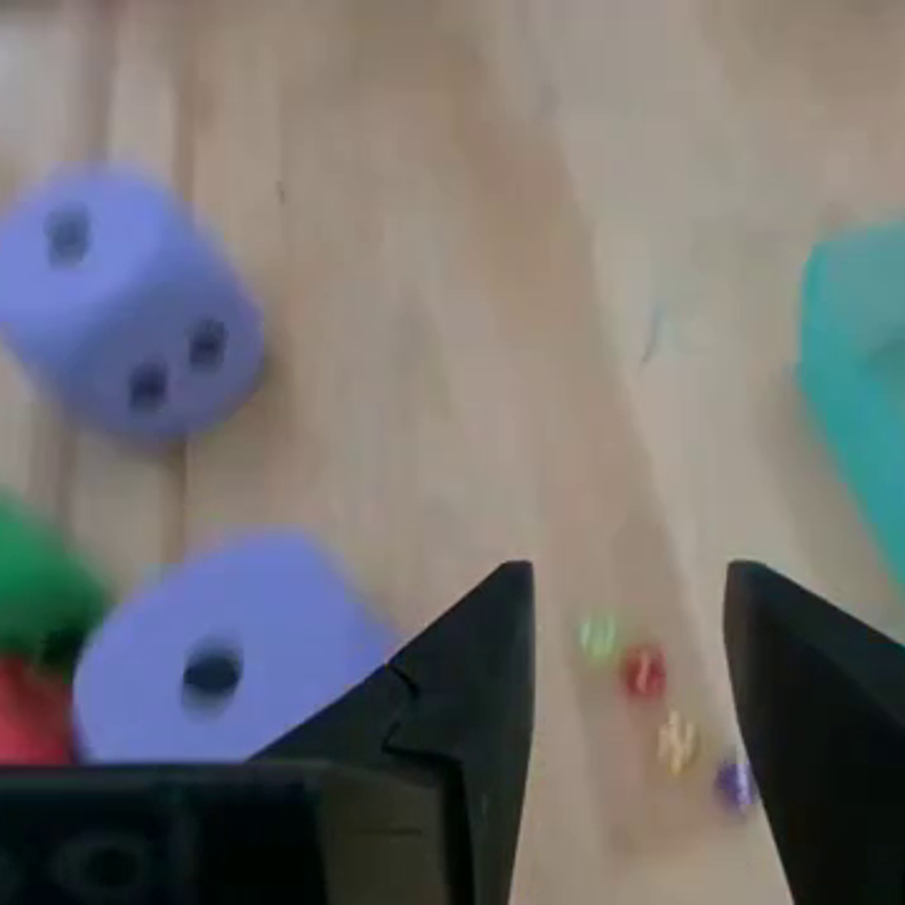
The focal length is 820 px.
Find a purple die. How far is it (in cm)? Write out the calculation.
Position in the image: (106, 292)
Edges: (39, 381), (203, 233)
Apparent size = sqrt((203 - 39)^2 + (381 - 233)^2) = 221 px
True size: about 7.9 cm
Distance from the camera = focal length * true size / apparent size = 820 * 7.9 / 221 = 29.3 cm
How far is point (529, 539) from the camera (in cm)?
31.6
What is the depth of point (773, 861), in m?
0.26
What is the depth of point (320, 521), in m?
0.33
